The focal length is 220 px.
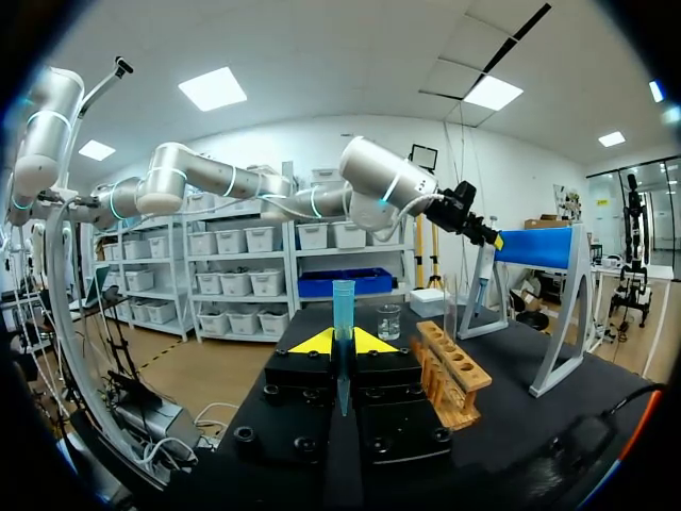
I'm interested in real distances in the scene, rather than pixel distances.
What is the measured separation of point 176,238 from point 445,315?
114.27 inches

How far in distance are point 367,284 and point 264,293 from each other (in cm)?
96.3

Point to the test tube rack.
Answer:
(452, 373)

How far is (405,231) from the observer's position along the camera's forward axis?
2.407 meters

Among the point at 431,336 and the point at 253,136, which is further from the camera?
the point at 253,136

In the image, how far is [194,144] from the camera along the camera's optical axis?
2.443 meters

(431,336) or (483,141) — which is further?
(483,141)

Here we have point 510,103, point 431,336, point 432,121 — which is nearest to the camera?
point 431,336

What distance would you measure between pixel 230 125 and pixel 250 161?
0.633m

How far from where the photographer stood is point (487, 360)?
35.5 centimetres

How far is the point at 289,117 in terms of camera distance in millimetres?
2449

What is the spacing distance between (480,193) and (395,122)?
1484 mm

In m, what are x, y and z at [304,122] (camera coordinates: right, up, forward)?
(-0.507, 1.587, 2.498)

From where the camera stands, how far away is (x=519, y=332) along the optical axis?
42.3cm

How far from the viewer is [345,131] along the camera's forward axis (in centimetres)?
251.8

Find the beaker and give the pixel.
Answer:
[389,322]

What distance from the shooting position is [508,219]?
2628 millimetres

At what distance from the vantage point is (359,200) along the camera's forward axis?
45.9cm

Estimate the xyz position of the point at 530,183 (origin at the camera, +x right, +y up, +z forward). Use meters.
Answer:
(3.059, 1.068, 2.645)
